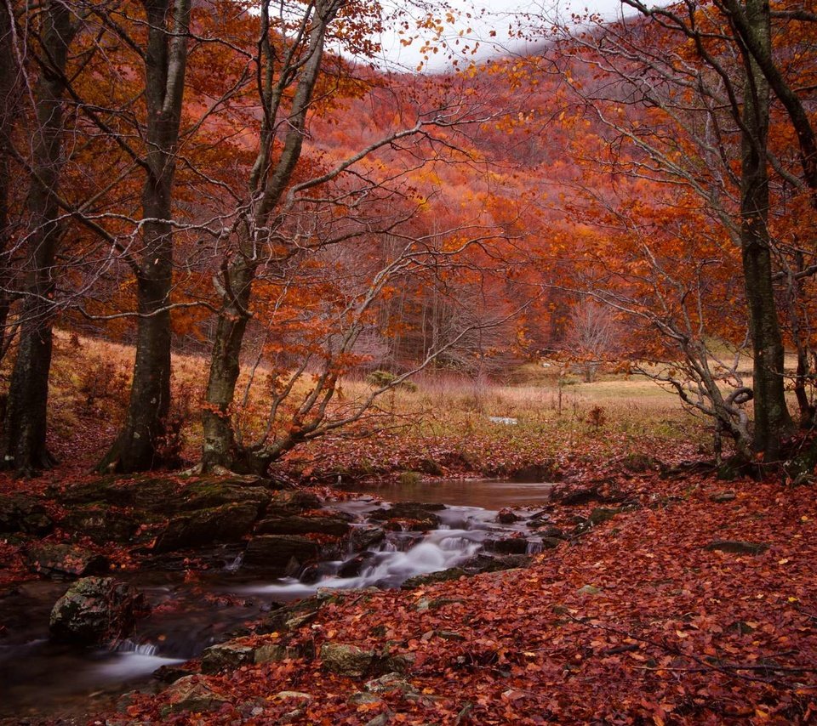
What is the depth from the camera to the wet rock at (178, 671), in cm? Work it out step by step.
Edge pixels: (152, 676), (199, 667)
Physical size parallel to the image plane ≈ 41.7 cm
Size in the image = √((199 − 152)² + (676 − 667)²) = 48 px
Focal length ≈ 590 px
Distance = focal length × physical size / size in the image = 590 × 41.7 / 48 = 512.6 cm
